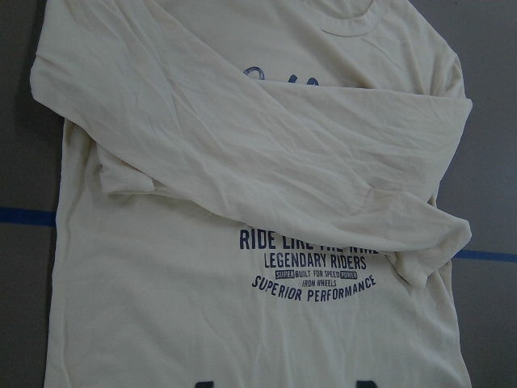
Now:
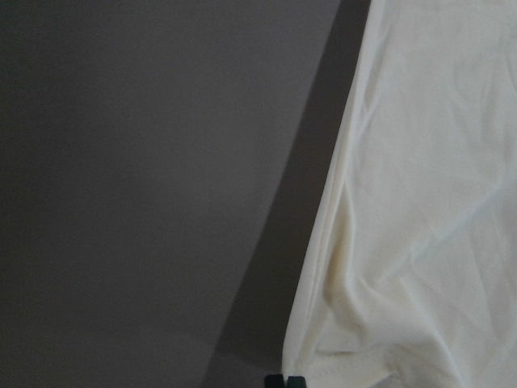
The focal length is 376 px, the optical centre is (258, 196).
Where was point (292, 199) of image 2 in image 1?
out of view
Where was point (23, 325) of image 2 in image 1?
out of view
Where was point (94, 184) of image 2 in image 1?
out of view
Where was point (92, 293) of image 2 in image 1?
out of view
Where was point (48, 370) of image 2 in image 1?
out of view
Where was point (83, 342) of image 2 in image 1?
out of view
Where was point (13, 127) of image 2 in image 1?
out of view
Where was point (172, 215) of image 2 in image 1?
out of view
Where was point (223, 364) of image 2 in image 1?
out of view
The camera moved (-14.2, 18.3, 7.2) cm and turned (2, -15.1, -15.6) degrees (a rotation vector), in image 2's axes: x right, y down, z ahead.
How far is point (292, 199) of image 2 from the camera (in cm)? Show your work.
Same point in image 1: out of view, so can't triangulate
Estimated depth ≈ 19.0 cm
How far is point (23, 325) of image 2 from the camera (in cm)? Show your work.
Same point in image 1: out of view, so can't triangulate
Estimated depth ≈ 16.2 cm
